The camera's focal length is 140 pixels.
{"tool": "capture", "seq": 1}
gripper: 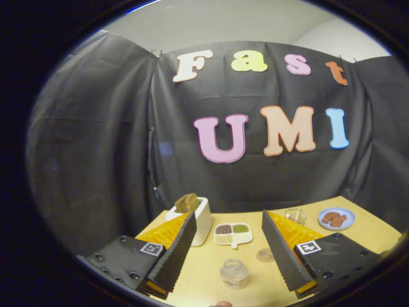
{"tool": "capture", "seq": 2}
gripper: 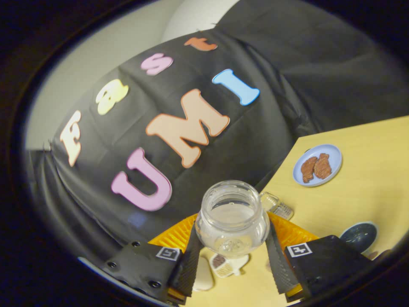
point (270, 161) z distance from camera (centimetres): 72.0
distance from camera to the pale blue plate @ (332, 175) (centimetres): 28.4
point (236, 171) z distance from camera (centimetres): 68.4
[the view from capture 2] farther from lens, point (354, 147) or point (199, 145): point (199, 145)
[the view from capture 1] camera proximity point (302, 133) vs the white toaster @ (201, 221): white toaster @ (201, 221)
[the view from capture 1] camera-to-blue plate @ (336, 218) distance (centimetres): 34.8
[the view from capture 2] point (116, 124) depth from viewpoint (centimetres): 63.8
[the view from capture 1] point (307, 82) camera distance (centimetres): 62.8
